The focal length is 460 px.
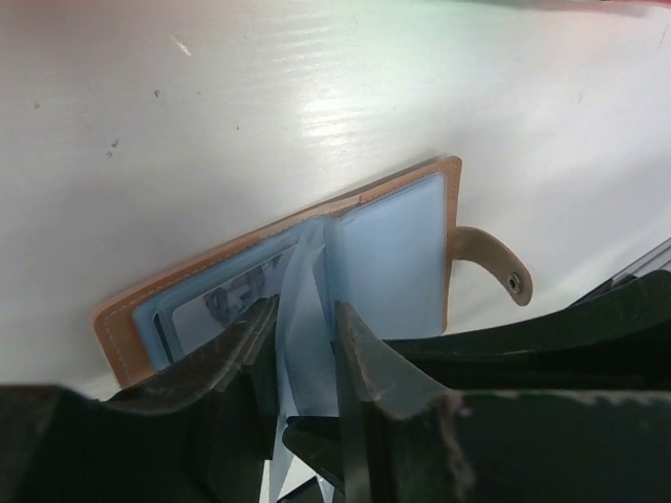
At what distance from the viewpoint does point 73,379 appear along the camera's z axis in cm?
13.5

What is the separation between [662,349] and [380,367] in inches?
4.03

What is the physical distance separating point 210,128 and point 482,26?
0.125 m

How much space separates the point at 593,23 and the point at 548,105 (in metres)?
0.047

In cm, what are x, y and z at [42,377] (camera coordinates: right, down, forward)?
(-8.5, 3.7, 12.8)

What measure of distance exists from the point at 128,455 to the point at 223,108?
0.361ft

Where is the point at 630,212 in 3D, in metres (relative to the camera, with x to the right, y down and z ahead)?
(0.257, -0.034, 0.402)

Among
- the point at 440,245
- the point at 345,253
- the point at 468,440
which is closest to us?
the point at 468,440

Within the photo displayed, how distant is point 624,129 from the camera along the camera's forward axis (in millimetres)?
322

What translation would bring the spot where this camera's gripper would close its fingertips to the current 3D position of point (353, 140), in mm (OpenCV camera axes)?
(16, -59, 19)

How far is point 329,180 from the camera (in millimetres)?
168

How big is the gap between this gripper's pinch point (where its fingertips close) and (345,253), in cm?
3.7

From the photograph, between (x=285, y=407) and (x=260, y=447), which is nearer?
(x=260, y=447)

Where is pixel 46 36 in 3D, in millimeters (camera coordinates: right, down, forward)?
(-64, -48, 98)

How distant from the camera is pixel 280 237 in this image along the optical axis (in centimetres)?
16.0

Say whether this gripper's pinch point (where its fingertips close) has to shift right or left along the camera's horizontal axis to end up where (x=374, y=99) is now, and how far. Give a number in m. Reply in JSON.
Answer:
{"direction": "right", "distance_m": 0.024}

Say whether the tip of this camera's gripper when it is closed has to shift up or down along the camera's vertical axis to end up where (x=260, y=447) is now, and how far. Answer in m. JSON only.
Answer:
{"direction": "down", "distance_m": 0.024}

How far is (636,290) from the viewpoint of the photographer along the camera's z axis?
0.146m

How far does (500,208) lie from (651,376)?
131 millimetres

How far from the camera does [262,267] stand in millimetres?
159

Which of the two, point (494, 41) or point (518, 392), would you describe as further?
point (494, 41)

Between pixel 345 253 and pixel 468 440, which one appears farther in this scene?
pixel 345 253

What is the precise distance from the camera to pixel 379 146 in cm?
17.8

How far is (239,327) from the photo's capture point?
4.37 inches

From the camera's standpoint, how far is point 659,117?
35.6 cm

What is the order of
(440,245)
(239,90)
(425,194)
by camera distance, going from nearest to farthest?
(239,90), (425,194), (440,245)

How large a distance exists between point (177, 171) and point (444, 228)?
5.27 inches
